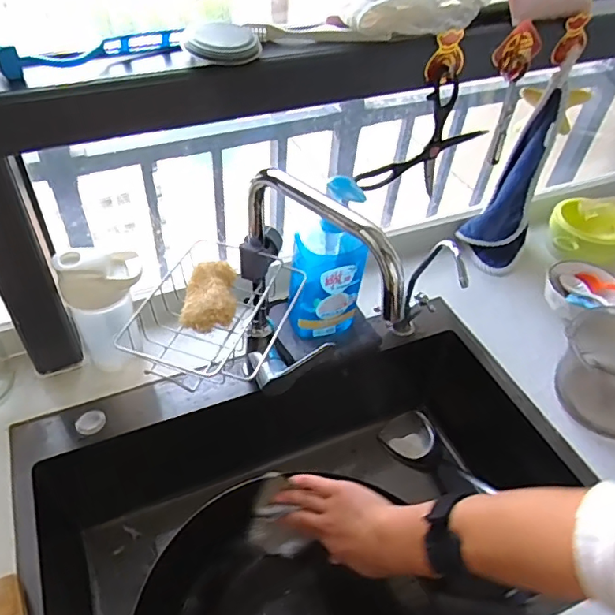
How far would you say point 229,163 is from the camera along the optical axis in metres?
1.16

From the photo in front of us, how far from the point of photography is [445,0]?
63.5cm

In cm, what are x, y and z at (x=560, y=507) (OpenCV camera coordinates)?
(16.5, 13.1, 35.8)

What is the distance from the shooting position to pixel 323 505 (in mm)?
541

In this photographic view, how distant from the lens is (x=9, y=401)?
68.8 cm

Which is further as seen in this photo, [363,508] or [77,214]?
[77,214]

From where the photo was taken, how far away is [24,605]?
0.52 meters

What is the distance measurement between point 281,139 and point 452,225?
0.34m

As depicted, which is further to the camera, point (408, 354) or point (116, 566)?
point (408, 354)

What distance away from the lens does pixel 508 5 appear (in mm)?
645

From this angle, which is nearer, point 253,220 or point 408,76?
point 253,220

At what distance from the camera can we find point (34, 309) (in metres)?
0.64

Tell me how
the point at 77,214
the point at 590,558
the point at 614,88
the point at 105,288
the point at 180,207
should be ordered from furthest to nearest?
the point at 614,88 → the point at 180,207 → the point at 77,214 → the point at 105,288 → the point at 590,558

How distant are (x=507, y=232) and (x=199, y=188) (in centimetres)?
53.4

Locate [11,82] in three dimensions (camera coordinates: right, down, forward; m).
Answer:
(-0.288, -0.219, 0.496)

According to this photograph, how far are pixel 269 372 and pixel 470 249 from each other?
0.46 meters

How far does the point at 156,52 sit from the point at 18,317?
356 millimetres

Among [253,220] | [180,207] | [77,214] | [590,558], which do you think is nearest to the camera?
[590,558]

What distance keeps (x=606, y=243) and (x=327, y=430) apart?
1.864 ft

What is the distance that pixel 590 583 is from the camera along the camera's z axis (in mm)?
315

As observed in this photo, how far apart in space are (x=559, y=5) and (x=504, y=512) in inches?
24.23

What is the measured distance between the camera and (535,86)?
2.461ft

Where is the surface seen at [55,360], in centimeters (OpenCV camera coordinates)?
(-34.4, 7.2, 70.5)
